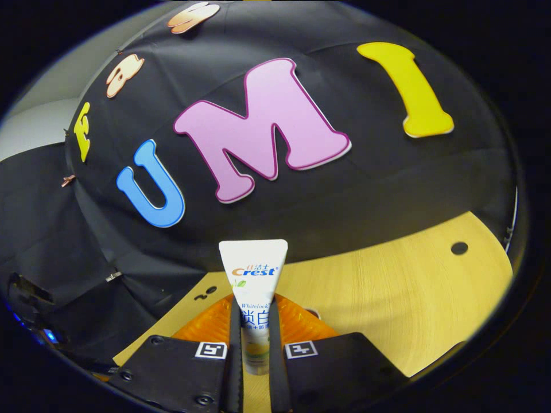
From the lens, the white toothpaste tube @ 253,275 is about 111 mm away.
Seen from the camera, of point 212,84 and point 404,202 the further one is point 404,202.
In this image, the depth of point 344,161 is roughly 382 mm.
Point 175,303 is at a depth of 794 mm.
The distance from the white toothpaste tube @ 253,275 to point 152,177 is 556 mm.
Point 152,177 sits 489 mm from the camera.
